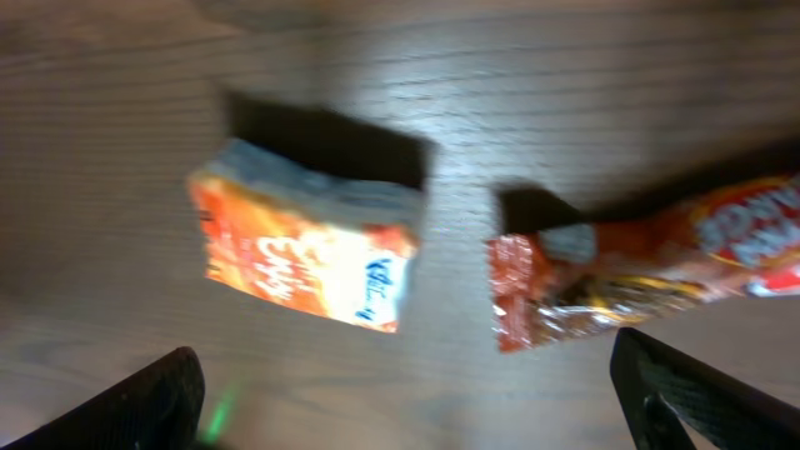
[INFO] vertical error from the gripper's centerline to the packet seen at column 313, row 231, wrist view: up: 2.1 cm
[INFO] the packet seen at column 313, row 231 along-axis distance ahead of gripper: 3.2 cm
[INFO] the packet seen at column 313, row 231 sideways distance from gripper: left: 2.4 cm
